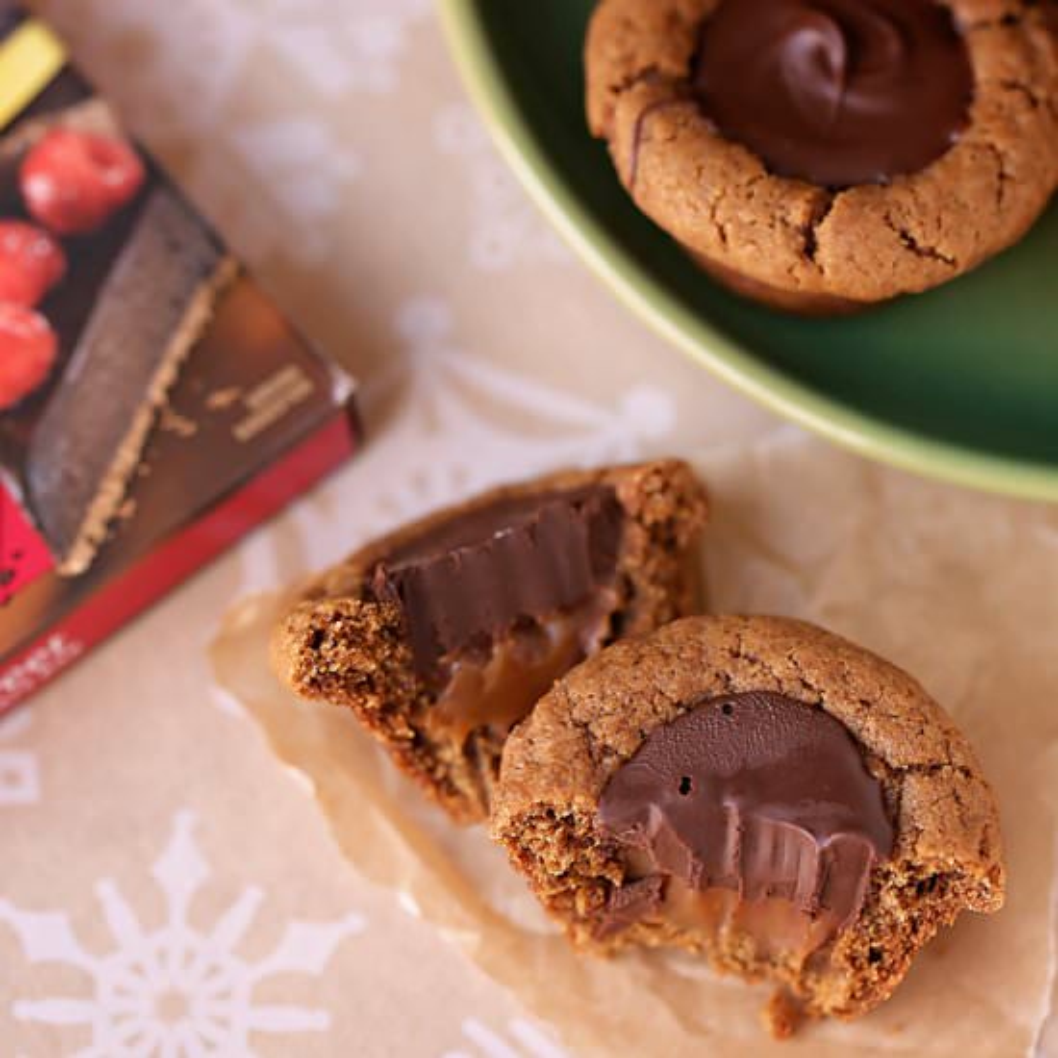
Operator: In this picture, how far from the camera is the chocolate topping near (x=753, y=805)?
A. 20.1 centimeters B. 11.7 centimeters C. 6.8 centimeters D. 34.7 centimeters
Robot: A
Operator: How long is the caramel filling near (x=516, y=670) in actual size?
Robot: 2.2 centimeters
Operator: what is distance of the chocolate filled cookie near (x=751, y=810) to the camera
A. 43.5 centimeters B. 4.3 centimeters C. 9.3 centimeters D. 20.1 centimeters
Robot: D
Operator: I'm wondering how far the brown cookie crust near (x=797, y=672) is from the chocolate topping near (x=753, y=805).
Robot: 1.5 centimeters
